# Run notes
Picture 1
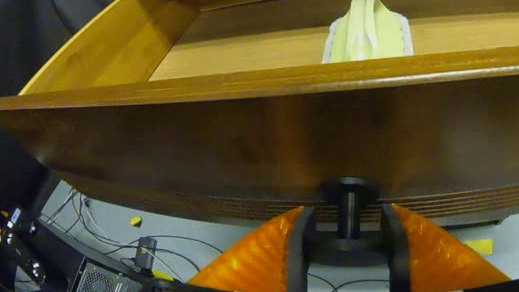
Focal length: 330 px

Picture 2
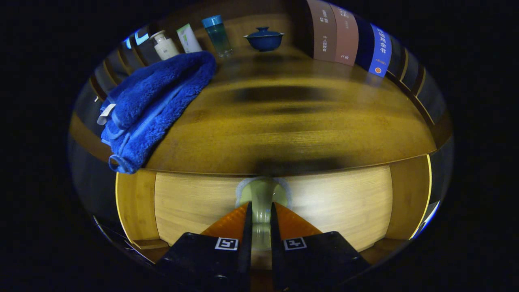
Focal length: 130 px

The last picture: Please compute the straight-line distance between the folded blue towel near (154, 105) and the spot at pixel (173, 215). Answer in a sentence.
Measured point to point, the folded blue towel near (154, 105) and the spot at pixel (173, 215) are 22.4 cm apart.
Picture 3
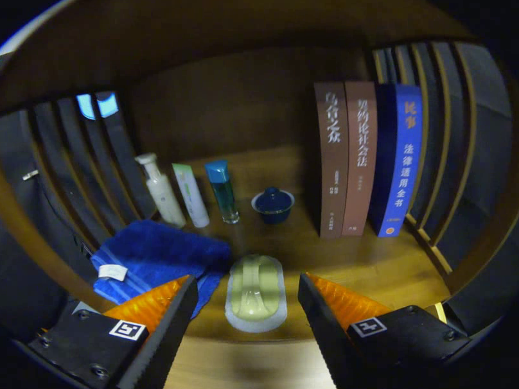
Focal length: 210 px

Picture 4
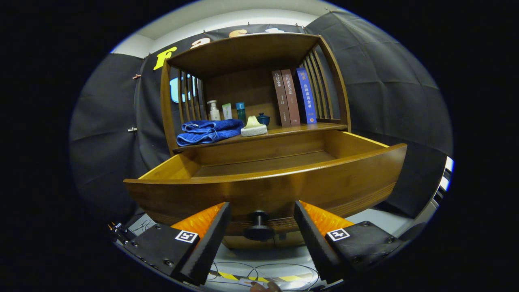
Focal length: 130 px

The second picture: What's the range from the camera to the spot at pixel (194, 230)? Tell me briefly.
The depth of the spot at pixel (194, 230) is 17.0 cm.
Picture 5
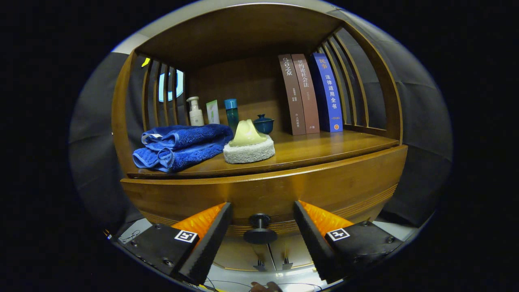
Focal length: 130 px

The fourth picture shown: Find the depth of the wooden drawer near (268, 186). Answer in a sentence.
The wooden drawer near (268, 186) has a depth from the camera of 13.2 cm.
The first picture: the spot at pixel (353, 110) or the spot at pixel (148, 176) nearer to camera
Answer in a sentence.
Between the spot at pixel (148, 176) and the spot at pixel (353, 110), the nearer to the camera turns out to be the spot at pixel (353, 110).
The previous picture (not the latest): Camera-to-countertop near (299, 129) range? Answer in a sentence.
In camera coordinates, the countertop near (299, 129) has a depth of 34.9 cm.
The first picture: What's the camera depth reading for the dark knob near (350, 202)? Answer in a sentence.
From the lens, the dark knob near (350, 202) is about 12.4 cm away.
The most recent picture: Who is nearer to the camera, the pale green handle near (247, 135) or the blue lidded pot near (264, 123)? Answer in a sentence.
Between the blue lidded pot near (264, 123) and the pale green handle near (247, 135), the nearer to the camera turns out to be the pale green handle.
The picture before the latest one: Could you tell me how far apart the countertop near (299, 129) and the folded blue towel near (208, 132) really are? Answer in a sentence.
The actual distance between the countertop near (299, 129) and the folded blue towel near (208, 132) is close to 25.5 cm.
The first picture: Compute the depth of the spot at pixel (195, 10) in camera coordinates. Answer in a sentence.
Relative to the camera, the spot at pixel (195, 10) sits at a depth of 43.2 cm.
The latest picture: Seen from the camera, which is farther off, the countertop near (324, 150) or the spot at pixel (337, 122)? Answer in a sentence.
Between the countertop near (324, 150) and the spot at pixel (337, 122), the more distant from the lens is the spot at pixel (337, 122).
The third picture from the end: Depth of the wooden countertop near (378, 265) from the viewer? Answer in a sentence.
The estimated depth of the wooden countertop near (378, 265) from the camera is 25.2 cm.
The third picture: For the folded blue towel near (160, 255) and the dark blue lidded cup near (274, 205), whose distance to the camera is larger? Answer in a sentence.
Checking the folded blue towel near (160, 255) against the dark blue lidded cup near (274, 205), the farther from the camera turns out to be the dark blue lidded cup.
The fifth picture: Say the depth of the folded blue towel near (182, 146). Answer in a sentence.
The camera is separated from the folded blue towel near (182, 146) by 17.8 cm.
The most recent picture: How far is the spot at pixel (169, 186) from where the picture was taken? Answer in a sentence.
The picture puts the spot at pixel (169, 186) at a depth of 12.9 cm.
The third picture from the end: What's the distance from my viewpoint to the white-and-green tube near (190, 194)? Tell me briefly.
The white-and-green tube near (190, 194) sits 36.3 cm from the camera.
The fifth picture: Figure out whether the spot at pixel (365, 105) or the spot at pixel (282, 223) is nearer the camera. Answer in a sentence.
Measured from the camera, the closer of the spot at pixel (282, 223) and the spot at pixel (365, 105) is the spot at pixel (282, 223).
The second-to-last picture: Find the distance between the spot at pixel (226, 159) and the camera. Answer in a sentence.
The spot at pixel (226, 159) appears at a camera distance of 48.4 cm.
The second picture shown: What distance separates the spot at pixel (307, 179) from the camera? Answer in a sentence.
The range from the camera to the spot at pixel (307, 179) is 18.8 cm.
